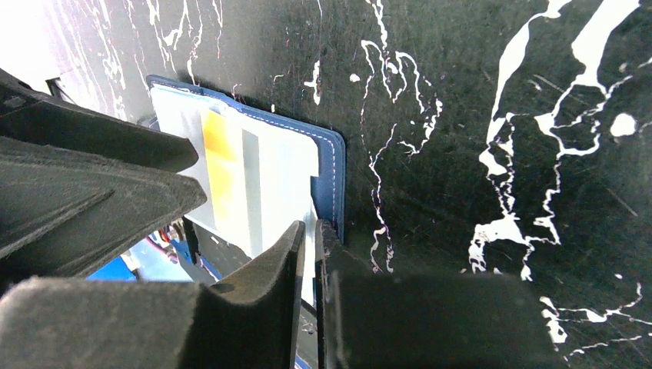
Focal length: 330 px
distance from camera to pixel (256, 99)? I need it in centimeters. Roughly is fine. Close to 16cm.
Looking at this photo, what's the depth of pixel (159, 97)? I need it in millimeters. Somewhere near 215mm.
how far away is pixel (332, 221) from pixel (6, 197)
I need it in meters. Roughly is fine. 0.12m or so.
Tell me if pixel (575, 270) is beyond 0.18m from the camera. Nope.
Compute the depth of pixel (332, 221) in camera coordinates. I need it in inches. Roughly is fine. It's 6in away.
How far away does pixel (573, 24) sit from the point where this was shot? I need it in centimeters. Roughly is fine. It's about 7cm away.
